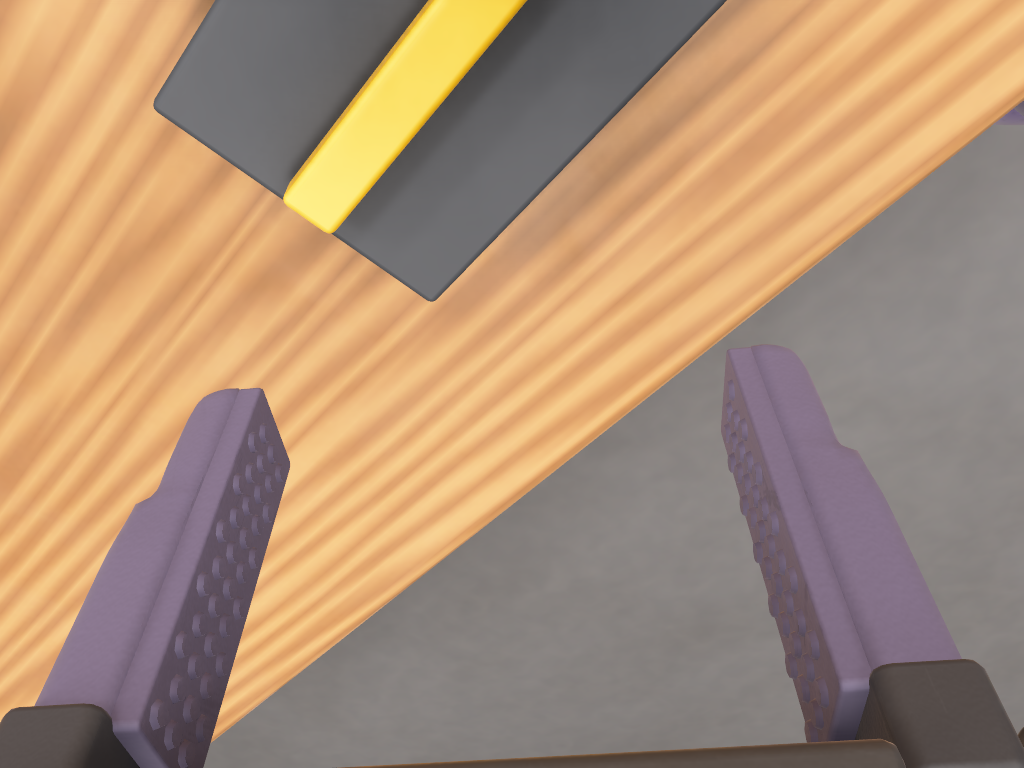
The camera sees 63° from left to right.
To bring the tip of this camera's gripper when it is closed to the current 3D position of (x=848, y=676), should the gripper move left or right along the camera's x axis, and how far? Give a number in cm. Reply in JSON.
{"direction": "right", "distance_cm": 3.5}

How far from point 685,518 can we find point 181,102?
1332mm

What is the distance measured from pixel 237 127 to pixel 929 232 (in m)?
1.094

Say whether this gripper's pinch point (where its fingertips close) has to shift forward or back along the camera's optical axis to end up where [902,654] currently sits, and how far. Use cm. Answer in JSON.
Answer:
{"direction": "back", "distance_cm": 4.9}

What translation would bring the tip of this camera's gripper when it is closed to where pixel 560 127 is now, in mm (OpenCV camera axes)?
(13, -62, 59)

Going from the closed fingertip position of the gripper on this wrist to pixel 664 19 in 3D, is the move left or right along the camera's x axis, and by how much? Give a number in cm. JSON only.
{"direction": "right", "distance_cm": 3.4}

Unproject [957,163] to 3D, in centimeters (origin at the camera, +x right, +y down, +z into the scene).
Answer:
(54.7, -27.1, 103.2)

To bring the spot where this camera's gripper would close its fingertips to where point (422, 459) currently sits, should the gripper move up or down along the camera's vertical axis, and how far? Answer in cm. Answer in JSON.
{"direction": "down", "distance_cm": 2.5}

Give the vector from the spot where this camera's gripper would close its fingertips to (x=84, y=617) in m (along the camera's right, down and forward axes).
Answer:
(-0.046, 0.023, -0.035)

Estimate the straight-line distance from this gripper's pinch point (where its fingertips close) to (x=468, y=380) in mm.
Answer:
169

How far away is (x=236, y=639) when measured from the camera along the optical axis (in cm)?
11.0

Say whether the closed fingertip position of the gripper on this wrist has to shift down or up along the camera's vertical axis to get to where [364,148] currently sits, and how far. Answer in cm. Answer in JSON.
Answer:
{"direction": "up", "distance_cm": 5.5}

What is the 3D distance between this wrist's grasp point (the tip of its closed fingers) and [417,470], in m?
0.202

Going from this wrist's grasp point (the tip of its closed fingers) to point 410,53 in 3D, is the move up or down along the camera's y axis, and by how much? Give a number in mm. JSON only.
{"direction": "up", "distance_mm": 70}

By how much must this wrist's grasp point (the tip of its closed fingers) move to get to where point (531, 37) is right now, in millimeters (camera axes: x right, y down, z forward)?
(7, -77, 47)

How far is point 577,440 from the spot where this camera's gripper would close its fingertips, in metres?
0.190

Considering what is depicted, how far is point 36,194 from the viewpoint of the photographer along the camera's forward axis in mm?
254

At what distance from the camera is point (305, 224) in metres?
0.260

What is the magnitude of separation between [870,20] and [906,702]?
202 mm

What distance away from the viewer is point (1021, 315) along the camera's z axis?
117.2cm
